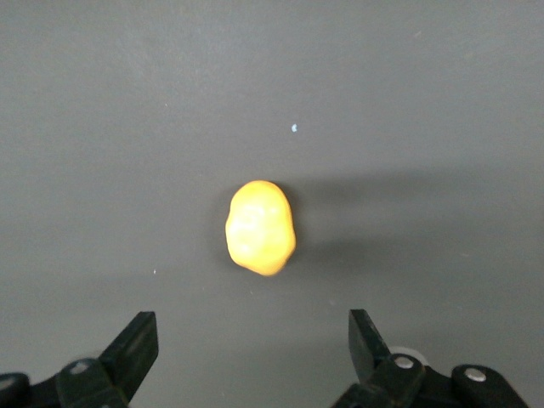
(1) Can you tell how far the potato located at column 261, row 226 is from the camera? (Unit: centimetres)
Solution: Approximately 30.4cm.
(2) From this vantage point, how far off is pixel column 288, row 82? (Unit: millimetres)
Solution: Estimated at 319mm.
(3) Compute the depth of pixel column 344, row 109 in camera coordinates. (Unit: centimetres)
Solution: The depth is 32.6cm.
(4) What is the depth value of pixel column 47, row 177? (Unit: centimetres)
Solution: The depth is 34.3cm.
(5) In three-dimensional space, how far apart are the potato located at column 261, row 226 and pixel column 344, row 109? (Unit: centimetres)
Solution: Best guess: 14.3cm.
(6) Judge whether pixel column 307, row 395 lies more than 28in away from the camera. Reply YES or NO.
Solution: NO
